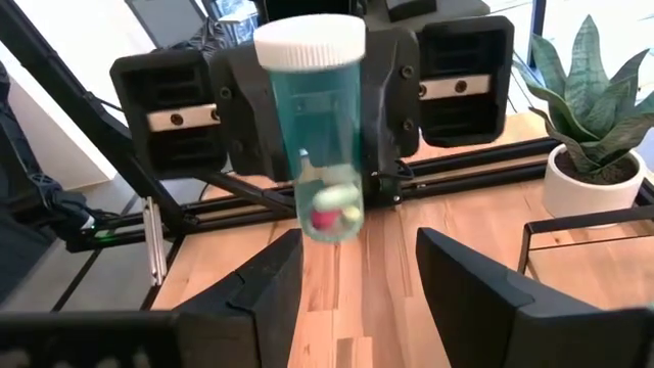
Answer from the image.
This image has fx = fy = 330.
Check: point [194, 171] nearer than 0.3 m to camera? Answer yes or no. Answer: Yes
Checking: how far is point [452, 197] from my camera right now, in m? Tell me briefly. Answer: About 0.529 m.
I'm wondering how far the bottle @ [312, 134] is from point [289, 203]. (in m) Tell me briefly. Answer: It comes to 0.490 m.
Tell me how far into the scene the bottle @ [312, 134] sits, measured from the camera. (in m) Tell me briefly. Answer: That's 0.096 m.
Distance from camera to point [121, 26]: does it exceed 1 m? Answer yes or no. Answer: Yes
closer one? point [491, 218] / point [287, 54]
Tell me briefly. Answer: Point [287, 54] sits closer.
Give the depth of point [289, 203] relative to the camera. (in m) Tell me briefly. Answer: 0.578 m or so.
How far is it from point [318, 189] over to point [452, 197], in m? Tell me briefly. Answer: The distance is about 0.471 m.
